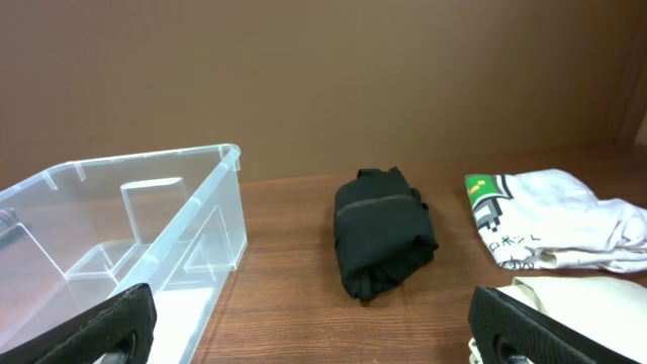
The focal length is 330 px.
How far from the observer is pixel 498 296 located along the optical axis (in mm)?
83

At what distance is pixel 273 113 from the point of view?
586mm

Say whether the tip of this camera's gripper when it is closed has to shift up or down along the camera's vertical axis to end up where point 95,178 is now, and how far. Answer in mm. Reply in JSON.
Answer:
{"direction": "up", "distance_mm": 38}

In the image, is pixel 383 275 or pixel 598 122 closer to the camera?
pixel 383 275

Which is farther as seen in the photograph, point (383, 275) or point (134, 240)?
point (134, 240)

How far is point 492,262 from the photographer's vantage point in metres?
0.36

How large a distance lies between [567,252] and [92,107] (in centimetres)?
74.4

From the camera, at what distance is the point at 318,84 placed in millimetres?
560

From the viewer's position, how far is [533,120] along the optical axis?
22.97 inches

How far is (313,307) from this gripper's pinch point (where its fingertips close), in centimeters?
25.9

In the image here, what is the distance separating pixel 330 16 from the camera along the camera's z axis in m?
0.51

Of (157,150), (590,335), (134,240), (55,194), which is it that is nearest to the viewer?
(590,335)

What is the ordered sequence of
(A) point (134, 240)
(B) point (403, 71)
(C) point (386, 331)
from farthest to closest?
1. (B) point (403, 71)
2. (A) point (134, 240)
3. (C) point (386, 331)

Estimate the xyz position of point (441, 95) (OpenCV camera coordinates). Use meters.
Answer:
(0.209, -0.147, 0.566)

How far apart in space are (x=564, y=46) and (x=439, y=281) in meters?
0.46

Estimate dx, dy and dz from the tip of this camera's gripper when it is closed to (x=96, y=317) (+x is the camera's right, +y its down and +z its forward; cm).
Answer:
(-4.8, -0.5, -2.5)

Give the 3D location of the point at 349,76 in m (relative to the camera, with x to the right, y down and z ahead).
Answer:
(0.048, -0.176, 0.552)

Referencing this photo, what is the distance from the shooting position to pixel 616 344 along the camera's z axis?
196 millimetres

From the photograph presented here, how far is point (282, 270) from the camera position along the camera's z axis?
1.297ft

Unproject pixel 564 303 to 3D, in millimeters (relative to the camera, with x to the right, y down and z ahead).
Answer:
(170, 86, 226)

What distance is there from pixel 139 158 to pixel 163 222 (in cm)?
9.8

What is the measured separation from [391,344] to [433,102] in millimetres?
422

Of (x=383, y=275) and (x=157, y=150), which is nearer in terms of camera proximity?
(x=383, y=275)

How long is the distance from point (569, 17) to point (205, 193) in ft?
1.96

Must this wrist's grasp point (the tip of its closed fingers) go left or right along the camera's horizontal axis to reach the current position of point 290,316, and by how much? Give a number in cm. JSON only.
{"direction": "left", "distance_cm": 3.0}

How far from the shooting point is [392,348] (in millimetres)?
282

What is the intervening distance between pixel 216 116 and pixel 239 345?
0.41 meters
